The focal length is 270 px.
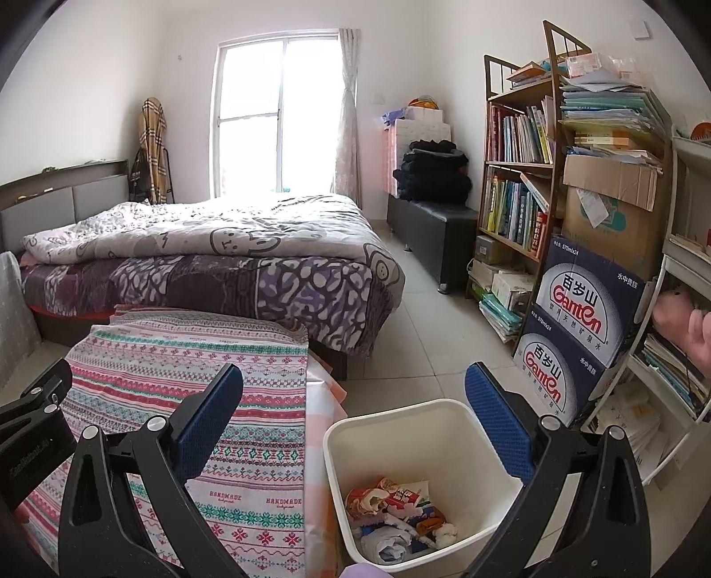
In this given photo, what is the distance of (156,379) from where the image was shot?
0.373m

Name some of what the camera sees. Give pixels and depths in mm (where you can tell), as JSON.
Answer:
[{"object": "bed", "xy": [213, 249], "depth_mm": 687}, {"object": "white rack", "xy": [680, 261]}, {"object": "bookshelf", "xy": [520, 169], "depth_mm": 848}, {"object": "cream waste bin", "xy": [400, 416], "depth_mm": 369}]

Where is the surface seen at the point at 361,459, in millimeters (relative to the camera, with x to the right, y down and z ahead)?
(8, 272, 382)

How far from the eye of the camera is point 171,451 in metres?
0.057

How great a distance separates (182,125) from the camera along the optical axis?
205.3 cm

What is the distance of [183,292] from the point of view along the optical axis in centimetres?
61.0

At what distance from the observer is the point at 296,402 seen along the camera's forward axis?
0.378m

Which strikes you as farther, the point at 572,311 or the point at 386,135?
the point at 386,135

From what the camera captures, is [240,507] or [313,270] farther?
[313,270]

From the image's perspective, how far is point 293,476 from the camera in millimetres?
266

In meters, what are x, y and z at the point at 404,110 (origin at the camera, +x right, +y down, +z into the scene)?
(0.399, -1.474, 1.870)

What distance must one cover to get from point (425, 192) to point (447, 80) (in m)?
1.170

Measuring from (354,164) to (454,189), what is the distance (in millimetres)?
1056

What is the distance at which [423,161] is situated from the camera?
65.39 inches

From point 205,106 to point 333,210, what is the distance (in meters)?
2.264

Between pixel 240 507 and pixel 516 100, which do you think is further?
pixel 516 100

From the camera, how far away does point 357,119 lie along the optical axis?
7.259ft

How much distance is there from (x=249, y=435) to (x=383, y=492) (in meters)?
0.242
